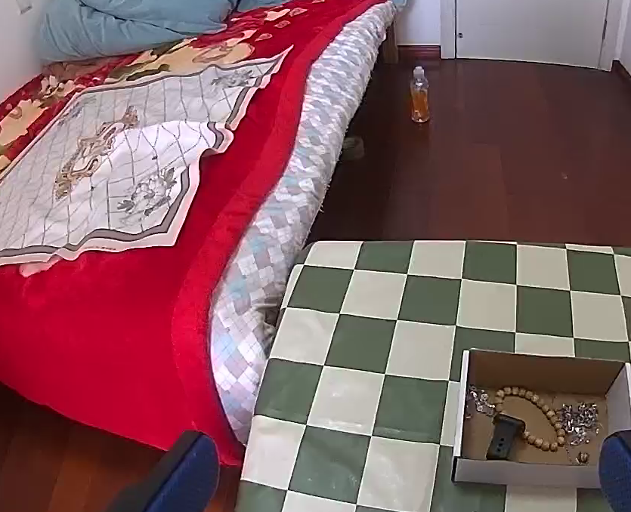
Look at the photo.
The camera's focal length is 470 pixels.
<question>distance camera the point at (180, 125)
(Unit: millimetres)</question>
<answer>Roughly 934 millimetres</answer>
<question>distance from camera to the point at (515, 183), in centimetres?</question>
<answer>Roughly 141.7 centimetres</answer>
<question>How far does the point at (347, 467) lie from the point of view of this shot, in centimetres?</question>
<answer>Roughly 45.1 centimetres</answer>
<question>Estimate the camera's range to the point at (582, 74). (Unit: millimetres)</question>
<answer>Roughly 1986 millimetres</answer>
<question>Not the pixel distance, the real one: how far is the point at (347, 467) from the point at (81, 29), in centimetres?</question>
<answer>Roughly 198.9 centimetres</answer>
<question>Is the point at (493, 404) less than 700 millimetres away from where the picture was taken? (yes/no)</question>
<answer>Yes</answer>
